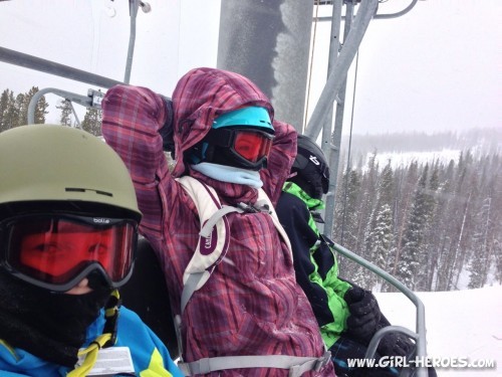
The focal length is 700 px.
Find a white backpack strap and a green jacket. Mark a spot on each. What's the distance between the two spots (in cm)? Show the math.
White backpack strap: pixel (206, 236), depth ≈ 159.8 cm
Green jacket: pixel (314, 260), depth ≈ 202.9 cm
Offset in the image plane ≈ 30.4 cm
Depth offset = 202.9 - 159.8 = 43.1 cm
Straight-line distance = sqrt(offset in the image plane^2 + depth offset^2) = sqrt(30.4^2 + 43.1^2) = 52.7 cm
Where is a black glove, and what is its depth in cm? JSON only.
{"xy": [168, 129], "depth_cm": 173.9}
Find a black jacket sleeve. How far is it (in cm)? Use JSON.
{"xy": [302, 252], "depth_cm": 188.1}
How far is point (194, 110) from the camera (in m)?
1.693
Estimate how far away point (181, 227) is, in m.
1.642
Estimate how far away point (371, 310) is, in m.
1.964
